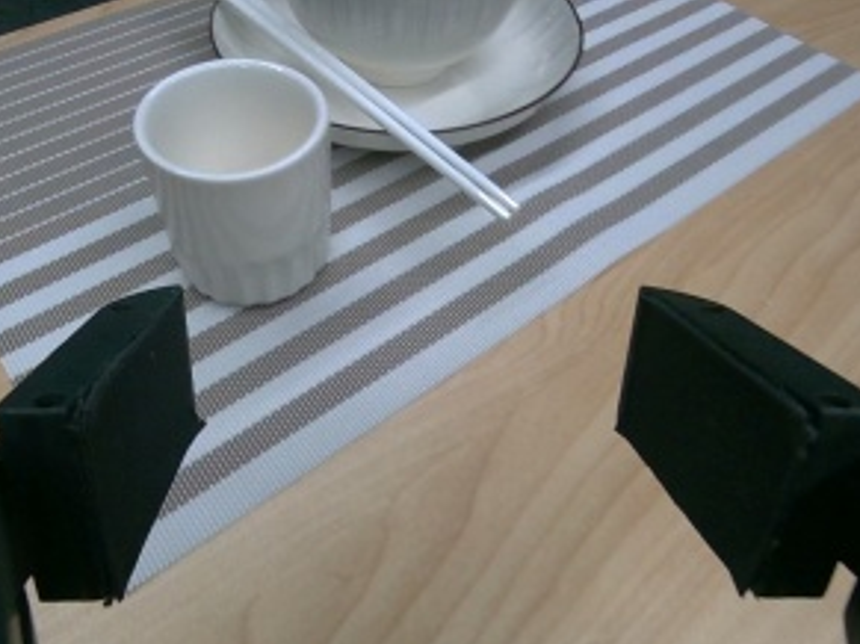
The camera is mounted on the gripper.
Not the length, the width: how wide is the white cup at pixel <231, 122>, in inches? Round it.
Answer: 2 in
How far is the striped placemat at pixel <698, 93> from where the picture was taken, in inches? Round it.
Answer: Roughly 14 in from the viewpoint.
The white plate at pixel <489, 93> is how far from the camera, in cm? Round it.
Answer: 32 cm.
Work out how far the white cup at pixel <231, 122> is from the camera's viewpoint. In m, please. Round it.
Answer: Its depth is about 0.25 m.
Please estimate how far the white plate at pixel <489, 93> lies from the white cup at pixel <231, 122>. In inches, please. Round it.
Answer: Roughly 6 in in a straight line.
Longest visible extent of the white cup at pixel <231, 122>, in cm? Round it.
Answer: close to 9 cm
